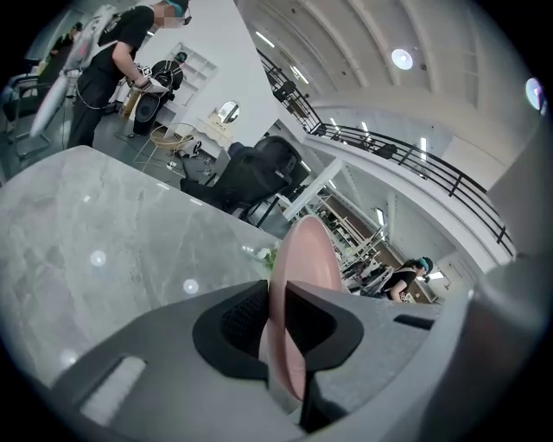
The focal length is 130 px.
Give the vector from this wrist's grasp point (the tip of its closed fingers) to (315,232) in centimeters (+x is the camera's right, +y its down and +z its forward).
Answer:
(5.5, -3.0, 8.7)

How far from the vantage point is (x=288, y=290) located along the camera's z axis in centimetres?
9.3

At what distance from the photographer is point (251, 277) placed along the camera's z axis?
1.333ft

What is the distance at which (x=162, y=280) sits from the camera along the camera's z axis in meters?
0.206

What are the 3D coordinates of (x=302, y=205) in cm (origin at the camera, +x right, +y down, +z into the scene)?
(80.9, -34.8, 376.9)

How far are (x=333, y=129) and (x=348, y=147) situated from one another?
1.687 m

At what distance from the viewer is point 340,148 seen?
3.270 m

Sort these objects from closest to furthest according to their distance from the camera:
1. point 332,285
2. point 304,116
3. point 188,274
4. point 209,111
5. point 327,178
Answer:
1. point 332,285
2. point 188,274
3. point 209,111
4. point 327,178
5. point 304,116

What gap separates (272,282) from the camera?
0.102m

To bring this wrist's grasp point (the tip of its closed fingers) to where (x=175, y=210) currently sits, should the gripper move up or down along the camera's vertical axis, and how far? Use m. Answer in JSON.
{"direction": "up", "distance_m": 0.078}

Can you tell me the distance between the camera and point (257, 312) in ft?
0.284

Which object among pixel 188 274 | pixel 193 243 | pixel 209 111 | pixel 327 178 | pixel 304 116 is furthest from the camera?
pixel 304 116

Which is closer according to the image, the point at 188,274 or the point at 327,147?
the point at 188,274

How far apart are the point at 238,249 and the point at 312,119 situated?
589.7cm

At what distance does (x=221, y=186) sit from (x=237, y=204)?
0.172 metres

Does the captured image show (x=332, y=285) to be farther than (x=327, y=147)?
No

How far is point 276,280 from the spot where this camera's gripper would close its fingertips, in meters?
0.012

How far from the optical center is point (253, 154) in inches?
23.46

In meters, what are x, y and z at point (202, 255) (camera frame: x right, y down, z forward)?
(-0.205, 0.109, 0.333)

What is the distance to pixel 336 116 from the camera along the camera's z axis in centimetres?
428.4

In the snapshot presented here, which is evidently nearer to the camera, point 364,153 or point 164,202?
point 164,202

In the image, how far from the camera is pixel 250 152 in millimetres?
582

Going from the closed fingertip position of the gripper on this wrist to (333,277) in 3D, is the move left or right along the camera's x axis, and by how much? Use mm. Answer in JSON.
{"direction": "right", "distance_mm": 89}

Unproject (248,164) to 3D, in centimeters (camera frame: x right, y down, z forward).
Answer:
(-13.7, -27.2, 63.0)

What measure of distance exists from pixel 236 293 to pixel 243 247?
42.8 cm

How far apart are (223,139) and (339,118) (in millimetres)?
4662

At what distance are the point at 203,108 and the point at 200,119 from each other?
259 millimetres
